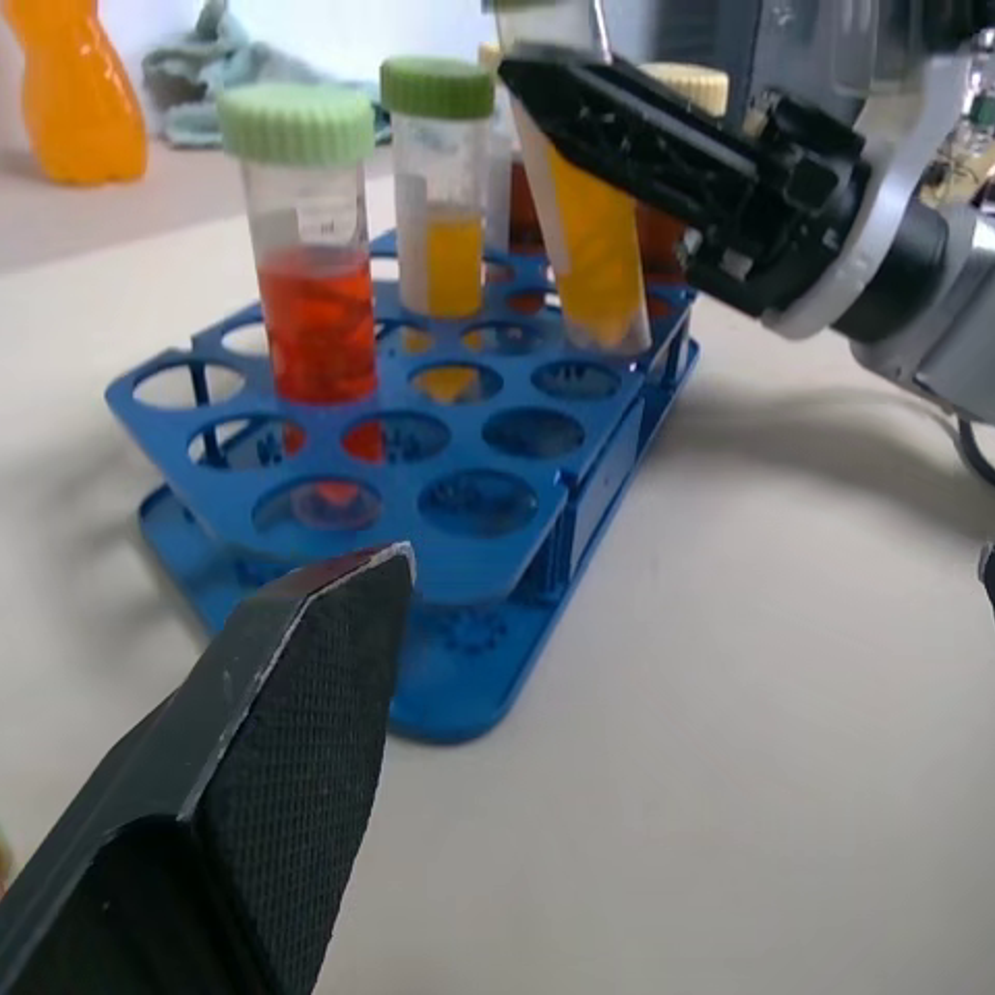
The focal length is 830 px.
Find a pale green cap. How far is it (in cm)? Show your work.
Position in the image: (274, 123)
Opposite edges: (220, 125), (374, 125)
Apparent size = 374 - 220 = 154 px
True size ≈ 3.4 cm
Depth = focal length · true size / apparent size = 830 · 3.4 / 154 = 18.3 cm
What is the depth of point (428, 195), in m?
0.257
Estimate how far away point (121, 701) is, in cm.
18.8
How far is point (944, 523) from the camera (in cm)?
28.5
